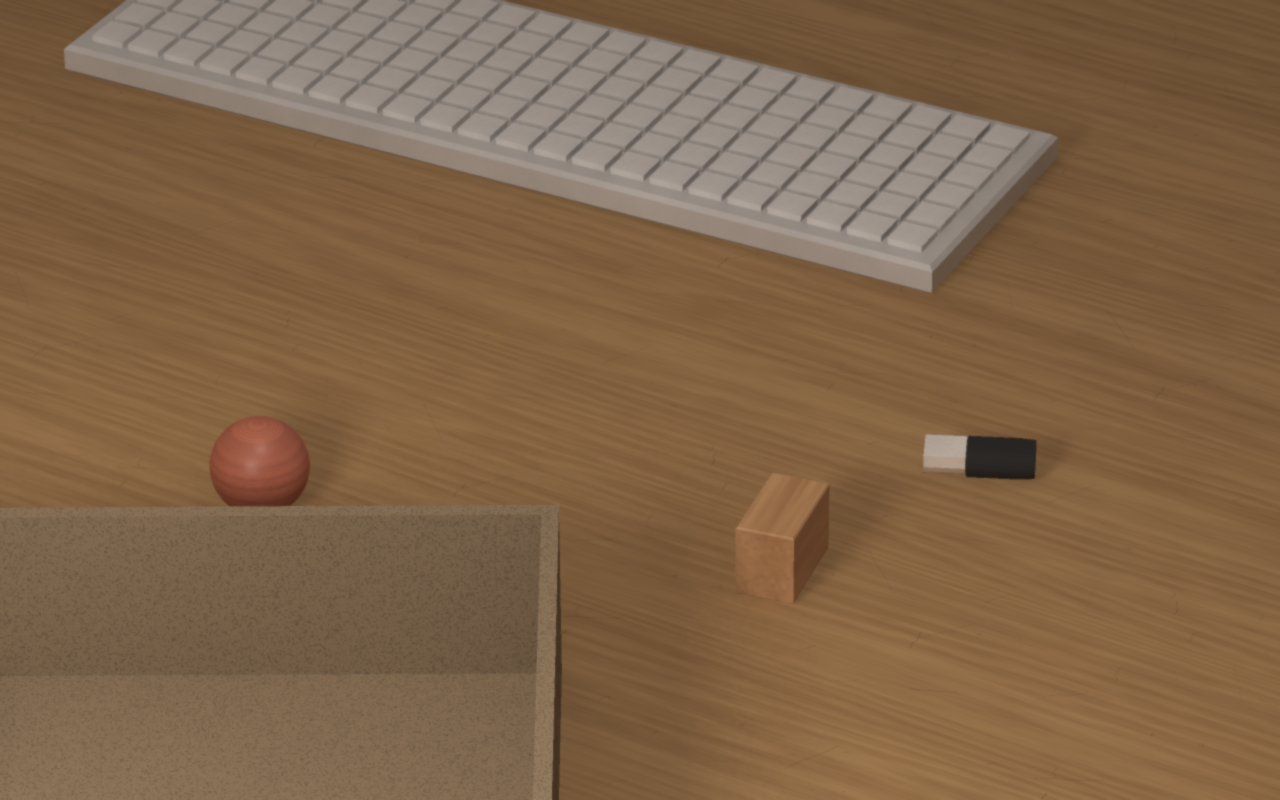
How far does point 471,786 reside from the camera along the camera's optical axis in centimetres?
201.5

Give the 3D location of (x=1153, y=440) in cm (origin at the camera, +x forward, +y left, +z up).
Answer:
(221.8, -20.8, -1.6)

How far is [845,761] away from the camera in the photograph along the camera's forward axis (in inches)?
79.99

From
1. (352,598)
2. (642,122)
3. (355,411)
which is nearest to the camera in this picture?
(352,598)

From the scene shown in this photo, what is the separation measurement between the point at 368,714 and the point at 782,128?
0.453 metres

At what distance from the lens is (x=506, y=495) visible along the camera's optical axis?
2.187 m

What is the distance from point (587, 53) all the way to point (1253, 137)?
0.988 ft

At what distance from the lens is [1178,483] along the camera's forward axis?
219.0cm

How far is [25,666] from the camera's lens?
2.075 m

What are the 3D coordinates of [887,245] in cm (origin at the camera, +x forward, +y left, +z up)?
(232.3, -10.5, 6.6)

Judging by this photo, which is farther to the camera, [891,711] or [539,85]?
[539,85]

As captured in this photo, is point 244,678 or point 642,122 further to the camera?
point 642,122

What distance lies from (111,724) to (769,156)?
1.563ft

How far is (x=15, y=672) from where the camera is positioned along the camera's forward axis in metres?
2.076

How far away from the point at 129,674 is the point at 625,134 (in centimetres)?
43.4

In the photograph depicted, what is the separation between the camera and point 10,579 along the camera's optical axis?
6.738 feet

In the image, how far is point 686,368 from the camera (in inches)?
89.26
